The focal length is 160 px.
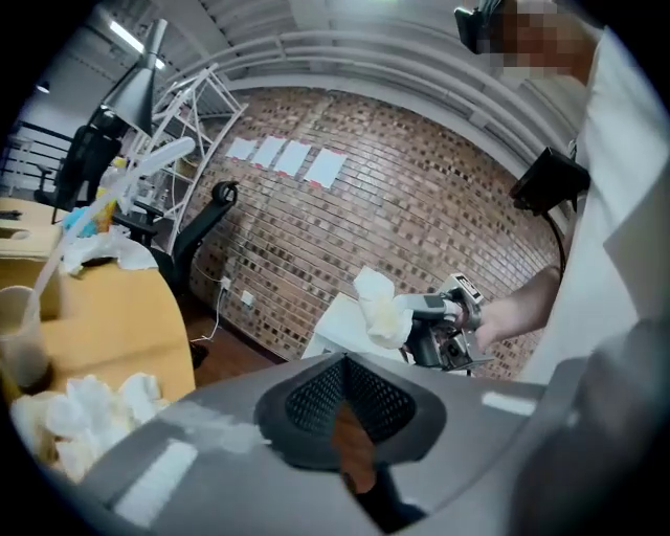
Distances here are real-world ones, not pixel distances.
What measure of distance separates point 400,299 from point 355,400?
0.447 ft

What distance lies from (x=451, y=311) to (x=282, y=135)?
1.670 metres

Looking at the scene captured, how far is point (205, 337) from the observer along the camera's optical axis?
35.90 inches

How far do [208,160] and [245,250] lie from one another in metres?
1.195

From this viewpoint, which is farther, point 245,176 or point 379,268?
point 245,176

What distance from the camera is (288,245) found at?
1.084 meters

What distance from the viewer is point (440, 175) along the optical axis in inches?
37.56

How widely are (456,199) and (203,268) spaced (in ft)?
7.073

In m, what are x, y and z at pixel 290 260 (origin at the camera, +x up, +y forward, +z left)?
(0.084, 1.083, 0.339)

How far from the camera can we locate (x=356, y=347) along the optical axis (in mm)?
415

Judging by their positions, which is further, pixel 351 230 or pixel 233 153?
pixel 233 153

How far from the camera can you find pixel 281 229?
108.9 cm

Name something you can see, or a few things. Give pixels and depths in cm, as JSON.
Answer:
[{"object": "tissue", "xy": [379, 307], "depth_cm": 19.1}, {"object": "white table", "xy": [335, 319], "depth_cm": 53.5}]

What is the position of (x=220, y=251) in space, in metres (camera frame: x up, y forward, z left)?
(0.172, 1.151, 0.999)

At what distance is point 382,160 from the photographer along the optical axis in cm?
100.1

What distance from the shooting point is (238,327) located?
44.65 inches

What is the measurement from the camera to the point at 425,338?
19.5 centimetres
